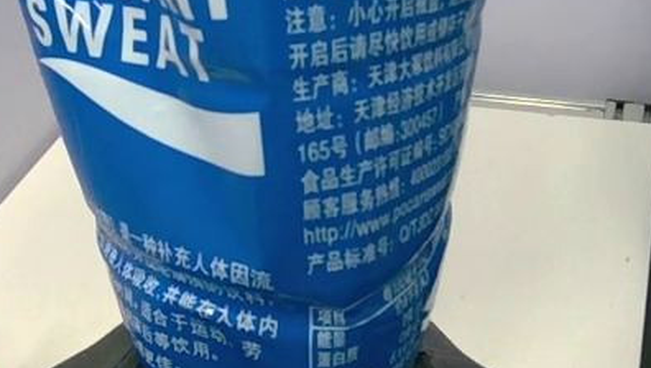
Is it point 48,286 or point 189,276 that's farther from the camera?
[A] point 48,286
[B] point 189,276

A

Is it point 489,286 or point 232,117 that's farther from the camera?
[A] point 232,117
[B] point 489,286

B

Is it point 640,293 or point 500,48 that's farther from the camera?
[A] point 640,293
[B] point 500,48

B

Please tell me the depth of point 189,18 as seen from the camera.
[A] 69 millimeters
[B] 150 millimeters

A

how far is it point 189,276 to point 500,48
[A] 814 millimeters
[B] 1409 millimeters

A

